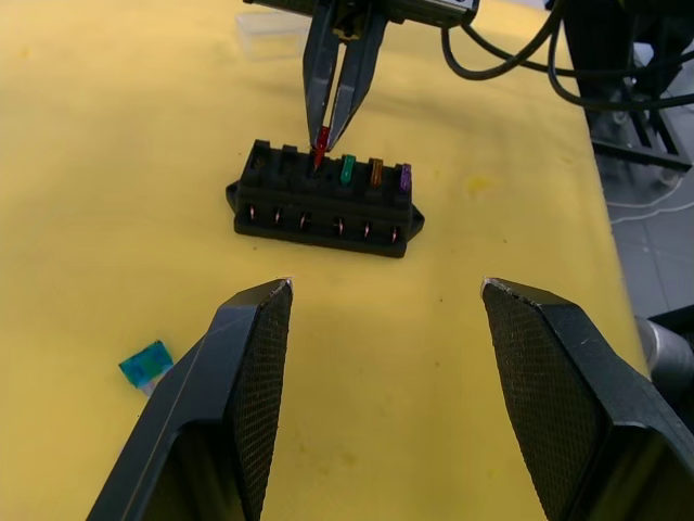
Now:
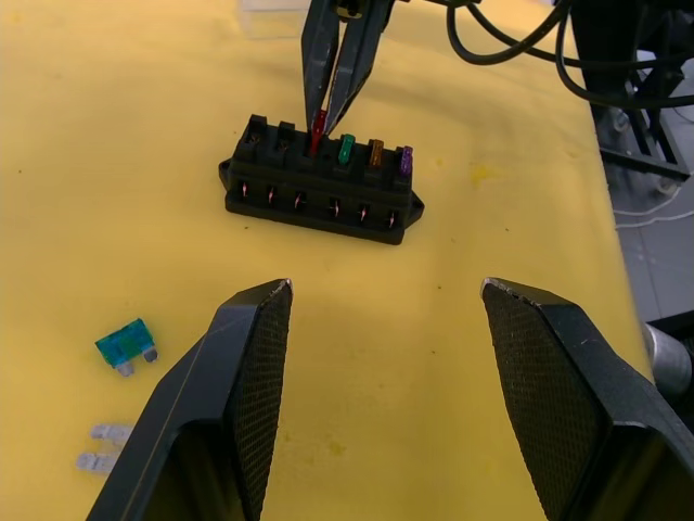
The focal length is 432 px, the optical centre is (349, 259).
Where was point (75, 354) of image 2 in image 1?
[100, 376]
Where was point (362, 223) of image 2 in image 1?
[366, 238]
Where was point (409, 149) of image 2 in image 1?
[408, 166]
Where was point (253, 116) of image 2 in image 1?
[256, 141]
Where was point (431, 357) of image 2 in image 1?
[435, 367]
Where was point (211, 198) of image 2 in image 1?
[221, 221]
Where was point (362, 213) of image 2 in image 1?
[366, 229]
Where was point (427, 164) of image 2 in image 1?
[426, 177]
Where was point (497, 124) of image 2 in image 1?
[493, 133]
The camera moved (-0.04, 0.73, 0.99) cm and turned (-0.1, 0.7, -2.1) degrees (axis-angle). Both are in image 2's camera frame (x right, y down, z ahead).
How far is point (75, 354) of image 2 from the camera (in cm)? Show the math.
Same point in image 1: (100, 376)
Lens distortion: small
Corrected for the turn = (100, 376) rotated by (0.1, -0.7, 2.1) degrees = (89, 367)
Disparity in x = 89 - 75 = 14 px
Pixels from centre = 89 - 349 = -260 px
Depth = (focal length × move right - pixels from centre × move ahead) / disparity = (432 × (-0.04) - (-260) × 0.99) / 14 = (-17.28 - (-257.4)) / 14 = 240.12 / 14 = 17.2 cm
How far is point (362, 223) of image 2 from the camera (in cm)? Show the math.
Same point in image 1: (366, 238)
Lens distortion: small
Corrected for the turn = (366, 238) rotated by (0.1, -0.7, 2.1) degrees = (361, 238)
Disparity in y = 238 - 223 = 15 px
Pixels from centre = 238 - 259 = -21 px
Depth = (focal length × move down - pixels from centre × move ahead) / disparity = (432 × 0.73 - (-21) × 0.99) / 15 = (315.36 - (-20.79)) / 15 = 336.15 / 15 = 22.4 cm
